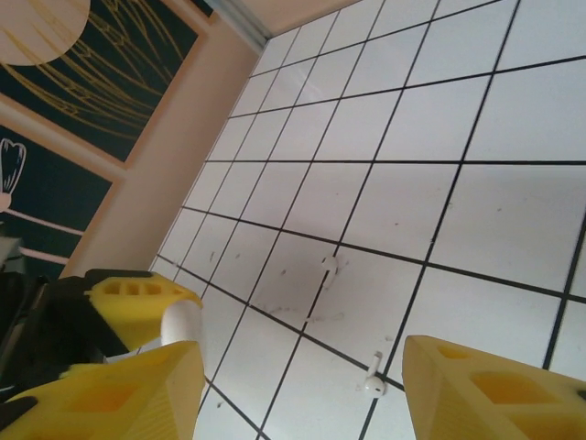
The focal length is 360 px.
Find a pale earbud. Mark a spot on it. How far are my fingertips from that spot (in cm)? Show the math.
Where the fingertips would meet: pixel (300, 357), depth ≈ 9.3 cm
Pale earbud: pixel (375, 387), depth ≈ 28.4 cm
Ahead = object depth - fingertip depth = 28.4 - 9.3 = 19.1 cm
Right of the fingertips ≈ 6.4 cm
Down from the fingertips ≈ 9.5 cm
Distance = sqrt(ahead^2 + right^2 + down^2) = sqrt(19.1^2 + 6.4^2 + 9.5^2) = 22.3 cm
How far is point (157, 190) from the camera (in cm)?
72.9
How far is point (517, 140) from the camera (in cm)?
30.1
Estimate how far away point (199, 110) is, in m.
0.763
